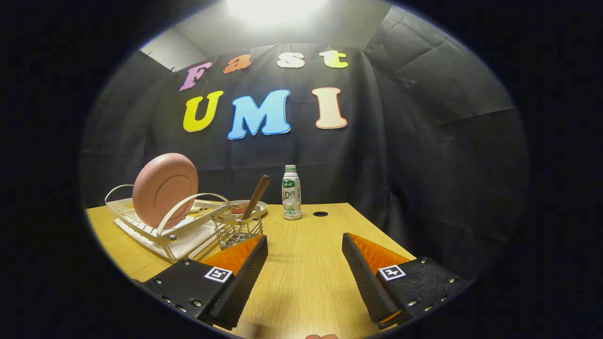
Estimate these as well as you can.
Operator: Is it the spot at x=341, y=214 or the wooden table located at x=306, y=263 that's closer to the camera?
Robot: The wooden table located at x=306, y=263.
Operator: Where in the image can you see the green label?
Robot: x=291, y=193
